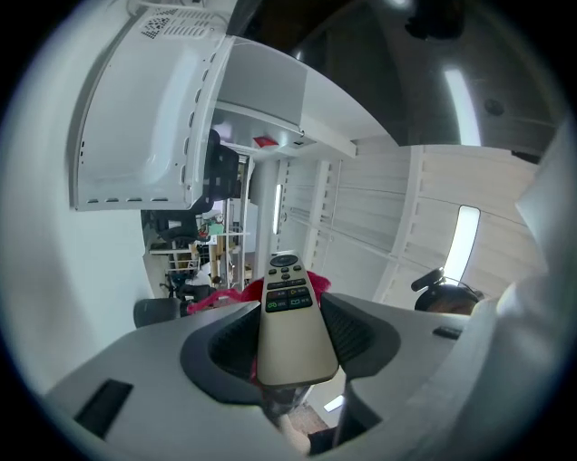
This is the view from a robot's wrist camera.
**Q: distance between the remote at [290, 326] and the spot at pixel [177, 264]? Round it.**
about 379 centimetres

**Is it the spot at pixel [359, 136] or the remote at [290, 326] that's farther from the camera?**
the spot at pixel [359, 136]

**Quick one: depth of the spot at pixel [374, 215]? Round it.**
about 172 centimetres

